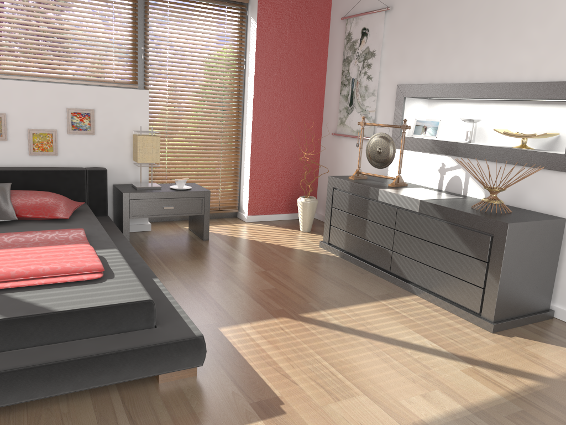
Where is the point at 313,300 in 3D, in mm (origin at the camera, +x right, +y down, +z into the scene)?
(185, 530, 2963)

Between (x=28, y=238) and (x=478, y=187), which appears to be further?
(x=478, y=187)

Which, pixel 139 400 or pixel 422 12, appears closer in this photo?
pixel 139 400

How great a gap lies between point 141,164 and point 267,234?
1.26 metres

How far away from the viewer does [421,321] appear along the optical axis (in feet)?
9.04

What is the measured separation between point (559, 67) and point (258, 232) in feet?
8.75

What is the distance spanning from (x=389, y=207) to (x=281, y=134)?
1816mm

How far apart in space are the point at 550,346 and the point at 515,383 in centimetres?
53

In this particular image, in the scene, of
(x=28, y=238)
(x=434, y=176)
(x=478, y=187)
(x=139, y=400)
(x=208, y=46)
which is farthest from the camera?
(x=208, y=46)

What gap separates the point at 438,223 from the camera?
2984mm

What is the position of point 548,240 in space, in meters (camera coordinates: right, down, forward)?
(1.49, 0.16, 2.75)

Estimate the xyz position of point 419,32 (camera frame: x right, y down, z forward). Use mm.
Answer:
(1063, -1393, 3807)

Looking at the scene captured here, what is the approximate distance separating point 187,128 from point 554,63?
9.90 ft

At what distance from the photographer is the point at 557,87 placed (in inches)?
112

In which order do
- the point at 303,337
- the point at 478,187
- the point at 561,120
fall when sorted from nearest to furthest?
1. the point at 303,337
2. the point at 561,120
3. the point at 478,187

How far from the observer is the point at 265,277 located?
130 inches

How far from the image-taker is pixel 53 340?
6.15 feet

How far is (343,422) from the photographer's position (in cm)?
181

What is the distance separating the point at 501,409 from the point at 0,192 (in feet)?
10.1

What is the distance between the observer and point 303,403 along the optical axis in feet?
6.28

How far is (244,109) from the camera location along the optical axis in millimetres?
4814

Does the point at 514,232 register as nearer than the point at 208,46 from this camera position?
Yes

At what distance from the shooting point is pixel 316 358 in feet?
7.44
